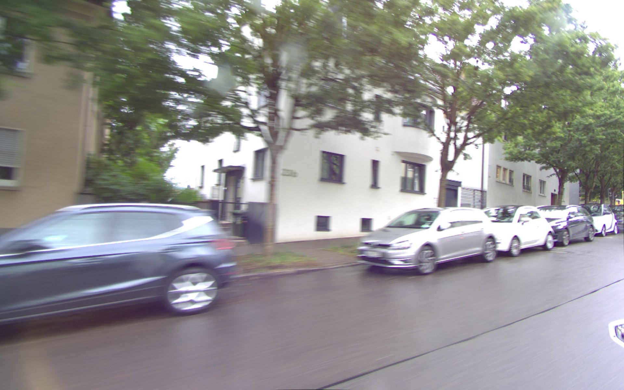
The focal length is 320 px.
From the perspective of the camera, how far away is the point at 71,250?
12.6ft

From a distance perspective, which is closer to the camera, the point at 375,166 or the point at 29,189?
the point at 29,189

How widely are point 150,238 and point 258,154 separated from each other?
10.6 m

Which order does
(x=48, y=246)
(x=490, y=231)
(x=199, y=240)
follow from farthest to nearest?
(x=490, y=231)
(x=199, y=240)
(x=48, y=246)

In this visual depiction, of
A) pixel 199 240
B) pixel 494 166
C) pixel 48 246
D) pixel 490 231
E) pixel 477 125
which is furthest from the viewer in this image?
pixel 494 166

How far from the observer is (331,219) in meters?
13.4

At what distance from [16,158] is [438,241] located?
36.1 ft

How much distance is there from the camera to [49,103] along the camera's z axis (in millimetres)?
8837

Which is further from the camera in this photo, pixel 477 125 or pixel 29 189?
pixel 477 125

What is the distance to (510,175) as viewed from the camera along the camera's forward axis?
78.9 feet

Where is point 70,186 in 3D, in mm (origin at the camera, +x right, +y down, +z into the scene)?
(-6931, -288, 9078)

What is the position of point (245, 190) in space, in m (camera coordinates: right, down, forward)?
(-3.16, -0.29, 14.62)

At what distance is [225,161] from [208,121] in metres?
7.69

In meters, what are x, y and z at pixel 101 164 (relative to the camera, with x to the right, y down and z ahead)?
(-7.04, -1.06, 10.57)

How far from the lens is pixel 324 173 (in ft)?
45.8

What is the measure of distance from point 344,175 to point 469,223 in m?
6.38

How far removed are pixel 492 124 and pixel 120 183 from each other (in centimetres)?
1315

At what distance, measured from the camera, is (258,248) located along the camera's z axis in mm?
10386

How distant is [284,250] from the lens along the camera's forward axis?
9329 millimetres

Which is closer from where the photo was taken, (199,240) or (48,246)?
(48,246)

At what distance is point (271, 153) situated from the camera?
8470 millimetres

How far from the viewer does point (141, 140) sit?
47.0ft

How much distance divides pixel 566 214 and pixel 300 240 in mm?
10233
